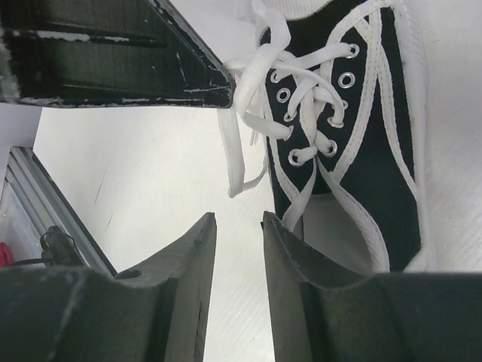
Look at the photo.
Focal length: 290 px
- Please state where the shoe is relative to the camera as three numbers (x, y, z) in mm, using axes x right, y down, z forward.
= [49, -55, 158]
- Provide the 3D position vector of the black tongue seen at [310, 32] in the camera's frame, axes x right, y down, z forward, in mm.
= [40, -89, 170]
